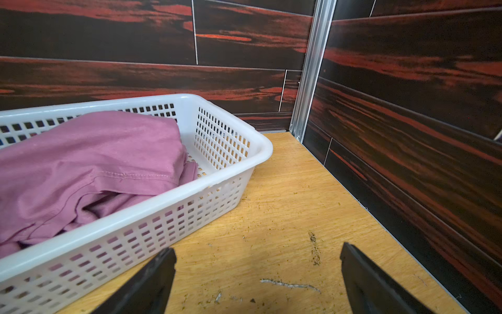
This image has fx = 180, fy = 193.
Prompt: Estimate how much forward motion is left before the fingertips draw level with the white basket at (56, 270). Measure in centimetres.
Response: 1.7 cm

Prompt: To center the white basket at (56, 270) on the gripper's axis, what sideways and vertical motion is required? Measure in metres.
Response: left: 0.146 m; down: 0.041 m

